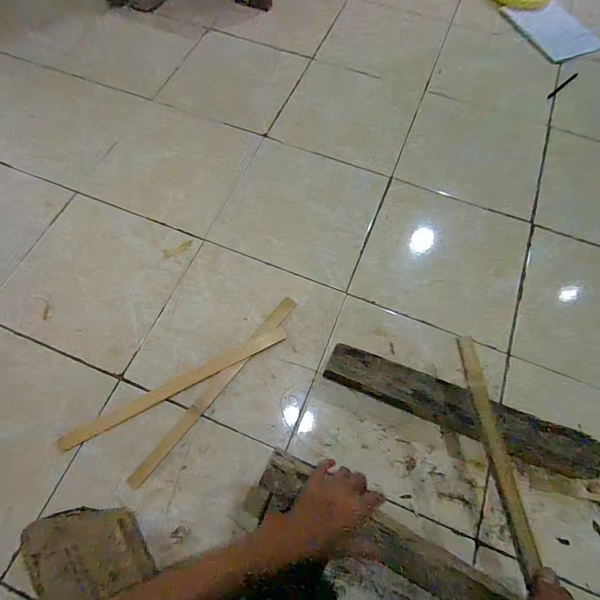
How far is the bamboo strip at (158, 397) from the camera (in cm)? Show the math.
Edge pixels: (58, 446), (284, 331)
True span ≈ 41.7 cm
Span in pixels = √((284 - 58)² + (446 - 331)²) = 254 px
Focal length ≈ 340 px
Depth = focal length · true span / span in pixels = 340 · 41.7 / 254 = 55.8 cm
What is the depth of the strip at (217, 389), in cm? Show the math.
Edge pixels: (292, 299), (129, 487)
True span ≈ 40.9 cm
Span in pixels = √((292 - 129)² + (487 - 299)²) = 249 px
Depth = focal length · true span / span in pixels = 340 · 40.9 / 249 = 55.8 cm
